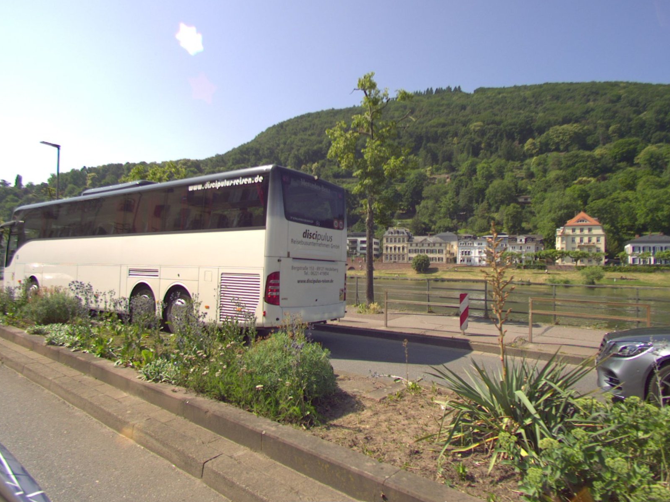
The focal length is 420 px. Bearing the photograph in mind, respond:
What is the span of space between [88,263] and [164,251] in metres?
3.45

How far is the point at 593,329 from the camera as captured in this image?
10.5 m

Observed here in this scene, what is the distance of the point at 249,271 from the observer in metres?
7.68

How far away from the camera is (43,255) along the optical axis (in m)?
12.7

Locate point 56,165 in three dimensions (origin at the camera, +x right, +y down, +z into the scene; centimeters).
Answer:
(-1352, -405, 2029)

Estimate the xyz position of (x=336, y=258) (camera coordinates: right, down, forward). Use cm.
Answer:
(3, 15, 853)

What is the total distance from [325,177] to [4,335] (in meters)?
6.12

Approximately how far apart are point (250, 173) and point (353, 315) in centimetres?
361

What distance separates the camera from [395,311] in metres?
13.9

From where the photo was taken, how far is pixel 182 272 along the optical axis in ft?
28.8

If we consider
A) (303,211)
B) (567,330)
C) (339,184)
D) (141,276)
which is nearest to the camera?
(303,211)

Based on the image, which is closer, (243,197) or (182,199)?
(182,199)

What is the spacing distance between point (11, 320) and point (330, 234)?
7283 millimetres

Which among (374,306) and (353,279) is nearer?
(353,279)

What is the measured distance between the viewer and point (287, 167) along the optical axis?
7.37 meters

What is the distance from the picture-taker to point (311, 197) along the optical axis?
9253mm

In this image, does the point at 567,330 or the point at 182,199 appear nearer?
the point at 182,199

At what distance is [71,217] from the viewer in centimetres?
1367

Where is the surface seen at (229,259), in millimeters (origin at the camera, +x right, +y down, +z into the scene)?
(-2022, 157, 8009)

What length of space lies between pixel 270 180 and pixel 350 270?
2635 millimetres

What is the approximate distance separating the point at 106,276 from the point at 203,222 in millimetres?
3522

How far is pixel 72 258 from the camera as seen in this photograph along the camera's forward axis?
1163cm

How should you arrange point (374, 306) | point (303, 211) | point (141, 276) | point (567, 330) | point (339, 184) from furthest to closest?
point (374, 306) > point (567, 330) > point (141, 276) > point (339, 184) > point (303, 211)
